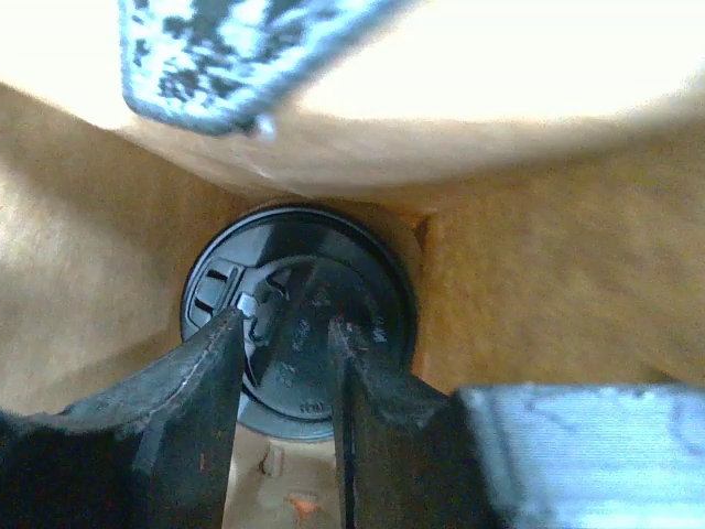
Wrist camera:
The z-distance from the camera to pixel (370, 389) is 0.083 meters.
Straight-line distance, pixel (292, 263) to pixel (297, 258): 0.003 meters.
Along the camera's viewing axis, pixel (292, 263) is 0.177 meters out.
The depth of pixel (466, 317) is 0.171 meters.
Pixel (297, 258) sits 0.176 meters from the camera.
